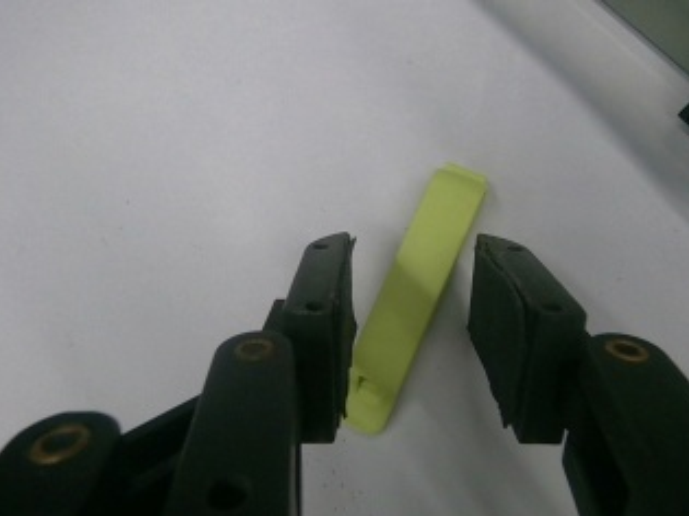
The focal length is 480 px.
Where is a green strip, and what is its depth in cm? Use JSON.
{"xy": [416, 294], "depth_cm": 10.8}
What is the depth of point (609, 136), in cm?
11.5
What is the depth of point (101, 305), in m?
0.132
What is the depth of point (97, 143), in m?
0.141
